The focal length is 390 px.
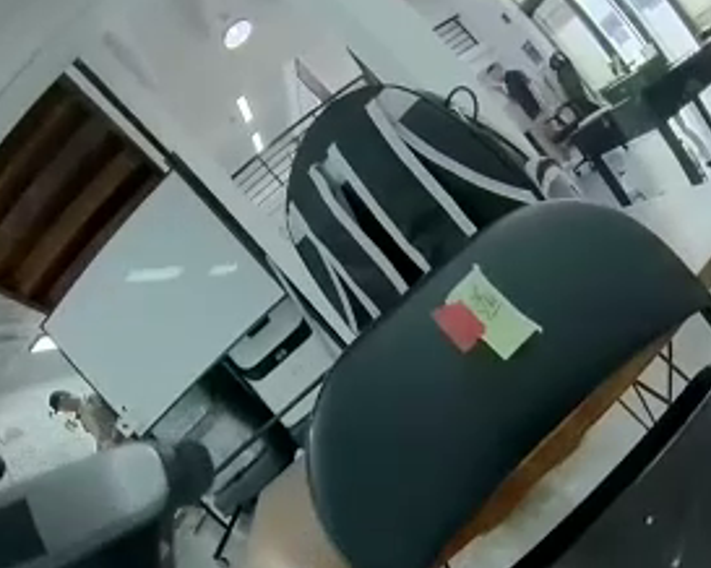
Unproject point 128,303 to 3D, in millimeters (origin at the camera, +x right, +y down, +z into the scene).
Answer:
(-1225, 57, 1983)

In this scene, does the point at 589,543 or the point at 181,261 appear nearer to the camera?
the point at 589,543

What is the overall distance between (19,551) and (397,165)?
1.445 ft

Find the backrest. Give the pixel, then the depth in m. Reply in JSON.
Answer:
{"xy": [496, 386], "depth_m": 0.324}

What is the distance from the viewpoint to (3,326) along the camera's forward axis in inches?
103.38

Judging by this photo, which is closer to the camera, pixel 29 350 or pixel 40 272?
pixel 40 272

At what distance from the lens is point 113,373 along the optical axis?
194.1 cm

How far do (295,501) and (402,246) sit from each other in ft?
1.626

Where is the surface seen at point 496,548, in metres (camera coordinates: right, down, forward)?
(0.497, 0.876, 1.088)

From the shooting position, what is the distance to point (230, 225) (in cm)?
204.1

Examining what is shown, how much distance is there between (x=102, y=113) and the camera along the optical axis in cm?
208.4

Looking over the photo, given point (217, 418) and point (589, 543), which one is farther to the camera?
point (217, 418)

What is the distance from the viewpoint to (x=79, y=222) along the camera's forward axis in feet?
7.619

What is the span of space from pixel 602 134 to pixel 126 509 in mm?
2066

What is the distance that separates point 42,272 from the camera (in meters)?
2.283

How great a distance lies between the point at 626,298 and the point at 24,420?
4287mm

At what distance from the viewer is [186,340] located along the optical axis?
6.559 feet

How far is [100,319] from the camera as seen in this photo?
1.963m
